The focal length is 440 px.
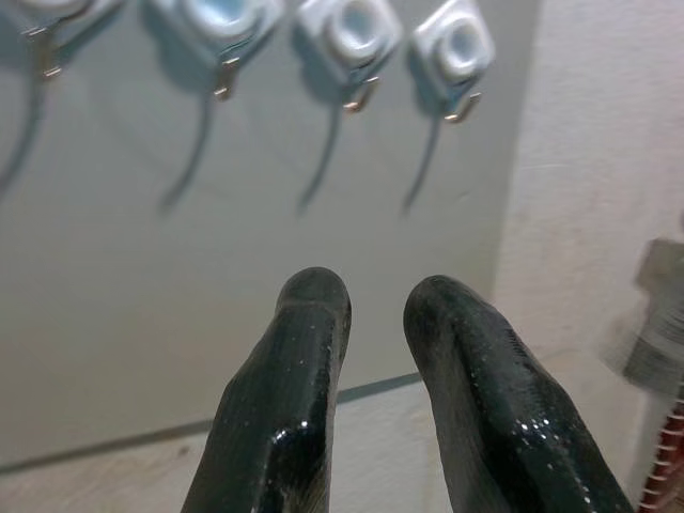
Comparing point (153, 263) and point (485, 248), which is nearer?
point (153, 263)

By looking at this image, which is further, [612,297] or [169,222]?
[612,297]

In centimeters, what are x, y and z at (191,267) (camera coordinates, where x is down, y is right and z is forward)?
(0.4, -6.6, 18.4)

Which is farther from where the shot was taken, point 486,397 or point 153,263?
point 153,263

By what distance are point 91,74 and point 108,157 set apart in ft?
0.093

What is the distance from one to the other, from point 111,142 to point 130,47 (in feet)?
0.111

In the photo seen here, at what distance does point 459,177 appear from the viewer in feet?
0.770

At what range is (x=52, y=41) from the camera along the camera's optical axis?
141 millimetres

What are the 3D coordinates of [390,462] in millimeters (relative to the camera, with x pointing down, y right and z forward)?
(135, 29, 288)

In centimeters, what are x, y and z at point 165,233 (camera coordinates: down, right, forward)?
(-1.0, -7.3, 17.5)

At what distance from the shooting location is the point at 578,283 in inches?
12.78

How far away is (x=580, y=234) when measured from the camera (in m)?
0.309

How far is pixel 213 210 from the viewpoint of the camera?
0.590 feet

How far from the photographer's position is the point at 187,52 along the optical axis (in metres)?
0.157

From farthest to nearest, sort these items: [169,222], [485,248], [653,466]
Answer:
[653,466] → [485,248] → [169,222]

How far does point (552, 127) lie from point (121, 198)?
238 mm

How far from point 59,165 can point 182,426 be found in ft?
0.430

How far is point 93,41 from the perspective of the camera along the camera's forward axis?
5.74 inches

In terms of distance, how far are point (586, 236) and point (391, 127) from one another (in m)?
0.191

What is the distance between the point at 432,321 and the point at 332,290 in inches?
0.83

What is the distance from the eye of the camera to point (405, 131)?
209 millimetres

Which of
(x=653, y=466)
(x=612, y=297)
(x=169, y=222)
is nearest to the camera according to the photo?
(x=169, y=222)

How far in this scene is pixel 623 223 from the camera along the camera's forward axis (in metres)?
0.331
